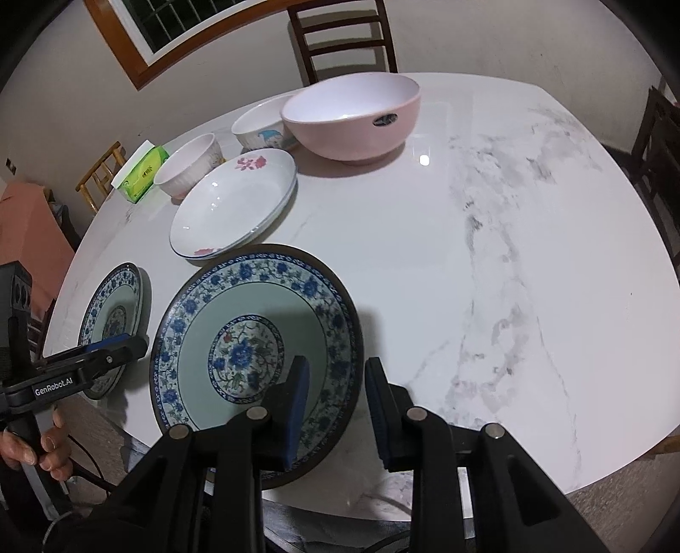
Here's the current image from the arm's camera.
At which pixel can you see a white flowered plate, and how far away, in cm?

<233, 204>, 30.1cm

What's the range from the camera to point <352, 488>? Tell me briefly.

14.0cm or so.

Give the depth of point <423, 366> relative to the camera. Tell me briefly.

Looks like 16.7cm.

Locate a pink bowl and estimate the distance from the camera (cm).

<352, 119>, 18.2cm

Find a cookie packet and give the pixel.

There isn't a cookie packet in this view.

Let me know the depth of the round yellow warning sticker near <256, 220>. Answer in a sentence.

This image doesn't seem to have a round yellow warning sticker in it.

Check whether the camera can see a green tissue pack.

Yes.

